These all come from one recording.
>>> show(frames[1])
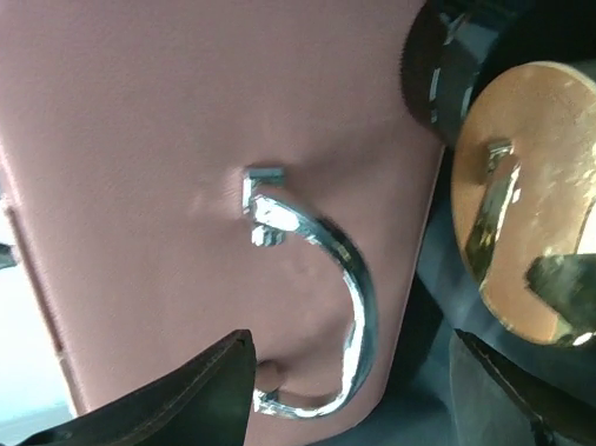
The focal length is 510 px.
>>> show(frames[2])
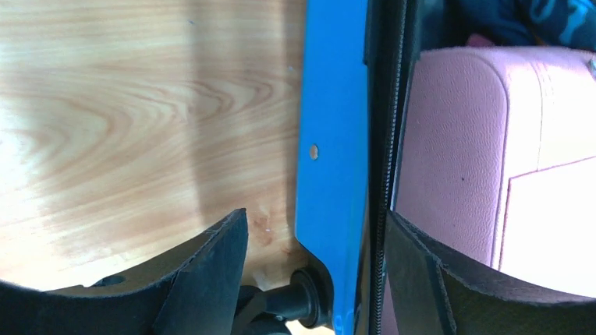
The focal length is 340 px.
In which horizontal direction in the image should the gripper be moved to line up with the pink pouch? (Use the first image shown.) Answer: left
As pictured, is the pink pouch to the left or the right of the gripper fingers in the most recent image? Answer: right
